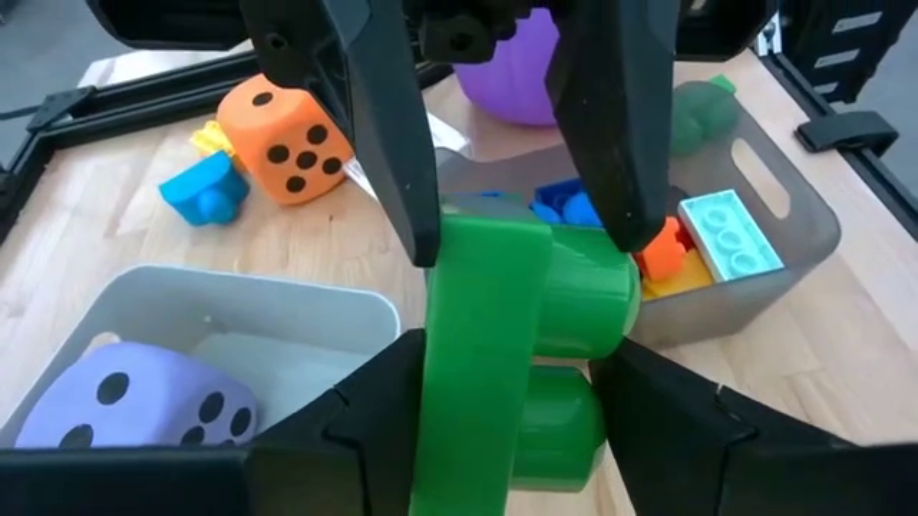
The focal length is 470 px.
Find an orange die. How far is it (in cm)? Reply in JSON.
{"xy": [294, 151], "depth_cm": 35.7}
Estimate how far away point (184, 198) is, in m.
0.384
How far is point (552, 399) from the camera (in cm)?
9.0
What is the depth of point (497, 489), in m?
0.085
